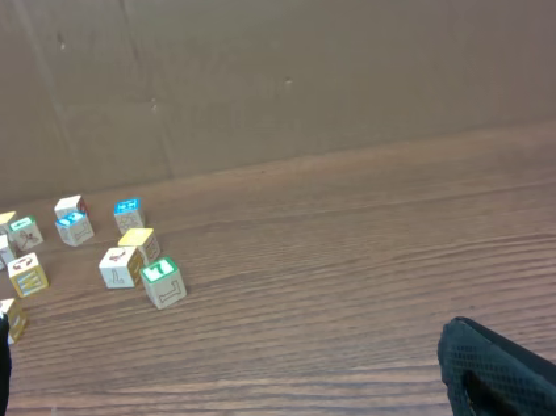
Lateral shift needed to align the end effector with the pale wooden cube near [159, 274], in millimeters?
71 millimeters to the left.
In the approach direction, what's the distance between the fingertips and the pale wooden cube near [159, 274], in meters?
0.241 meters.
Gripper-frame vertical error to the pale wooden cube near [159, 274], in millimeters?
164 millimeters down.
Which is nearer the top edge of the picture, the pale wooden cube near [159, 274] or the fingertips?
The pale wooden cube near [159, 274].
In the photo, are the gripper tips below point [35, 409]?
No.
